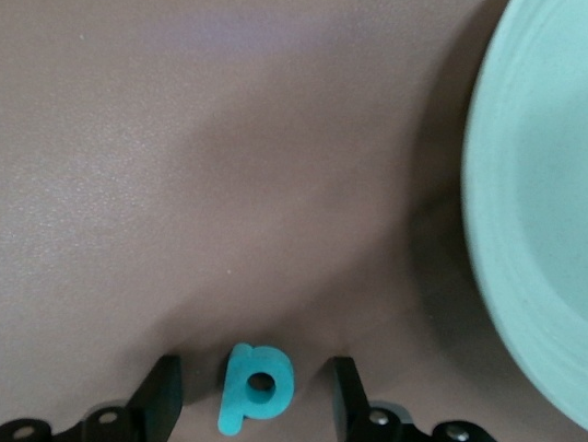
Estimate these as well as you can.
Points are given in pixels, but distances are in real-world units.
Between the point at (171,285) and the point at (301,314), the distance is 5 cm.
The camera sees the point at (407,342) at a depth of 15 cm.
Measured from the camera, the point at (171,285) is 15 cm away.
